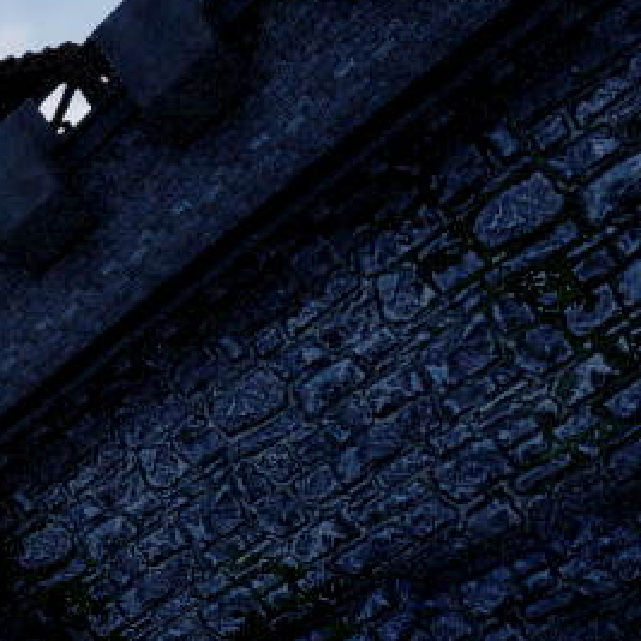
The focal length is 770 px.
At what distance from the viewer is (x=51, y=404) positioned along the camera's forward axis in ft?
41.9

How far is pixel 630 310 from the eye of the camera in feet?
37.8

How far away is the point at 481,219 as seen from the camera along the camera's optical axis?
11741 mm

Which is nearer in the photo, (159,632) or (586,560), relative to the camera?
(586,560)

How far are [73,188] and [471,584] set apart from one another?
8.68 metres

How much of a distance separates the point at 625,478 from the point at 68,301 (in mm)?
9153

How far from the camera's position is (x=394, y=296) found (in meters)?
12.1

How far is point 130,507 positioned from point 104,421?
1.65 metres

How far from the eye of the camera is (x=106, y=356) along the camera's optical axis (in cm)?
1250

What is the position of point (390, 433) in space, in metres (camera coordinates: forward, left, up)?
(12.29, -1.11, -1.88)

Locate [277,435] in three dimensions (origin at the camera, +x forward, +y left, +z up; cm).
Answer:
(1261, 73, -198)

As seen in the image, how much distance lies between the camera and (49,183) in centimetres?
1171

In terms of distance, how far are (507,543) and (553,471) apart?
1.40 meters

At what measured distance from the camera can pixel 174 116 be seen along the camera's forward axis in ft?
37.5

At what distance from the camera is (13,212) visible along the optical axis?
11.9 metres

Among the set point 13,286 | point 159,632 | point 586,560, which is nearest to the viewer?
point 586,560

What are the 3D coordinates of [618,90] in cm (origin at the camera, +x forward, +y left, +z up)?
(1130, -396, 291)

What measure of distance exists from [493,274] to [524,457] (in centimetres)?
284

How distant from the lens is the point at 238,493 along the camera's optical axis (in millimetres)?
12831

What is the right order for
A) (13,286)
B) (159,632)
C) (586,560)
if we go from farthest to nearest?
1. (159,632)
2. (13,286)
3. (586,560)

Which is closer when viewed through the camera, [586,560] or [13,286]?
[586,560]

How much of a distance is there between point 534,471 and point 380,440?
2.46 metres
